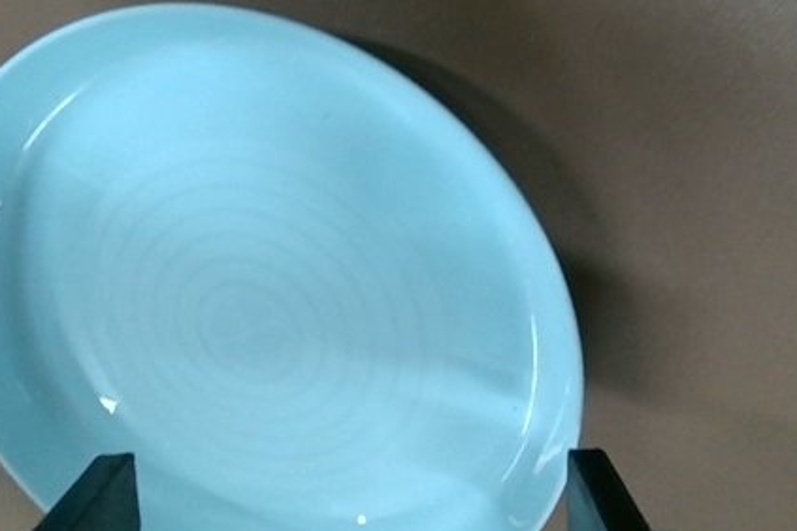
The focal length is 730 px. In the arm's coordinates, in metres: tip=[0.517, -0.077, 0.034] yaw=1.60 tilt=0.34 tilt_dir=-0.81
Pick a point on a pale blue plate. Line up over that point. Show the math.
Pale blue plate: at (221, 253)
Going straight down, the gripper lands at: (391, 377)
Error right in the image ≈ -0.047 m
Error up in the image ≈ 0.031 m
Image right, in the arm's axes = (cos(yaw), sin(yaw)) = (cos(1.60), sin(1.60)) = (-0.029, 1.000)
Image up, in the arm's axes = (-sin(yaw), cos(yaw)) = (-1.000, -0.029)
Move = error right × image right + error up × image up = -0.047 × (-0.029, 1.000) + 0.031 × (-1.000, -0.029) = (-0.030, -0.048) m
Target = tip + move = (0.517, -0.077) + (-0.030, -0.048) = (0.487, -0.125) m
Distance to move = √((-0.030)² + (-0.048)²) = 0.057 m
Lined up to begin with (within 0.02 m)? 0.057 ≥ 0.02, so no
